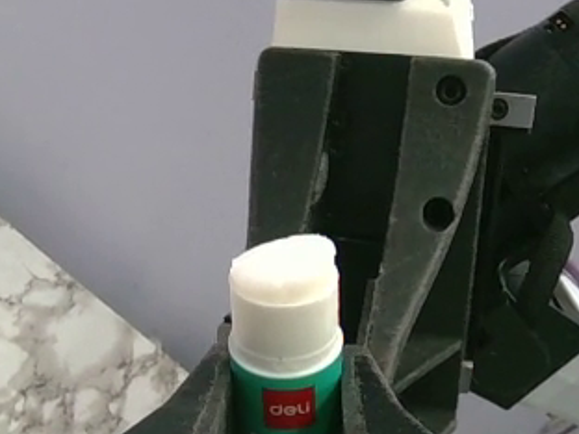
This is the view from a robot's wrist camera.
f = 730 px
For my depth test, please say which of the glue stick @ (286, 319) and the spot at (407, 165) is the farther object.
Answer:
The spot at (407, 165)
I'd like the distance from the camera to the spot at (277, 345).
Answer:
About 116 mm
How far would I have to move to get from the spot at (257, 188) to the spot at (240, 230) in a straight line?
Answer:
About 525 mm
What's the distance from my viewpoint to the spot at (240, 230)?
Answer:
About 713 mm
Range to the spot at (257, 188)?
Answer:
About 190 mm
